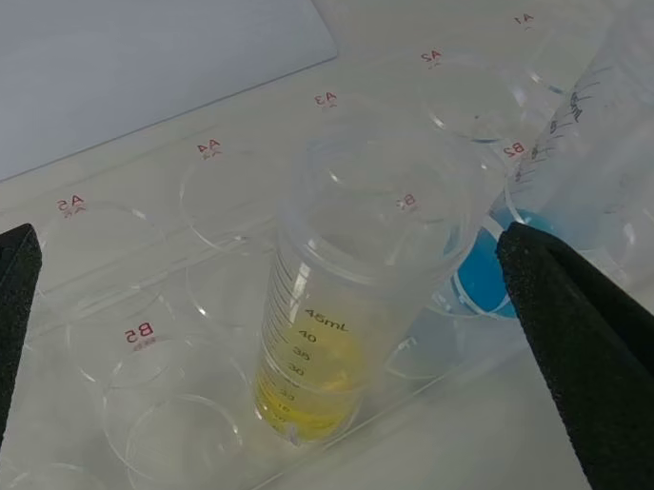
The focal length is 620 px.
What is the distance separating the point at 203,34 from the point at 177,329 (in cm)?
13.5

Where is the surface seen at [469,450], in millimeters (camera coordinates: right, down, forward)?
(46, 67, 209)

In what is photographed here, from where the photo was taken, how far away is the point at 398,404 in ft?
0.687

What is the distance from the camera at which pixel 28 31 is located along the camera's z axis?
0.789 ft

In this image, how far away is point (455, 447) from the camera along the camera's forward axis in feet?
0.685

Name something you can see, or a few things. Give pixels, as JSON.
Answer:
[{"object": "clear rectangular rack", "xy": [78, 323]}]

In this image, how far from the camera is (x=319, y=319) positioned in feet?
0.338

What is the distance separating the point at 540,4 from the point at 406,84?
0.308 feet

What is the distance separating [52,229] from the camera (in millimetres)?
206

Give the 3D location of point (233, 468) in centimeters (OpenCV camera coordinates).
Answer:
(-2.9, 6.9, 18.5)

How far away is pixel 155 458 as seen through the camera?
17.9 cm

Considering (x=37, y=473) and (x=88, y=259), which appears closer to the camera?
(x=37, y=473)

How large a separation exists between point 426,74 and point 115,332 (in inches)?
6.96

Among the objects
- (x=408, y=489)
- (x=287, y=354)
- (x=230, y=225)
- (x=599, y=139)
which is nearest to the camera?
(x=287, y=354)

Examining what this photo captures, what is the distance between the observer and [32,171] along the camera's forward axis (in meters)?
0.215

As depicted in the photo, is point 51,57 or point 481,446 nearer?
point 481,446

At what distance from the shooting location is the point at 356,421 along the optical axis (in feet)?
0.665

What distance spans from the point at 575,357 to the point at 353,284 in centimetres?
3.9
